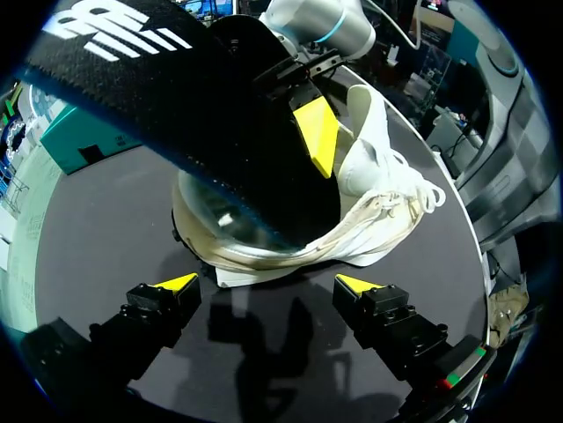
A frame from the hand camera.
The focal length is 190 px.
Is the sneaker at (378, 203) or pixel (362, 238) the nearer one?
Looks like the sneaker at (378, 203).
hey which is further back, pixel (142, 158) or pixel (320, 360)
Farther: pixel (142, 158)
How long would a straight line from pixel (387, 248) to the sneaker at (378, 203) be? In cm, please.
Close to 9.0 centimetres.
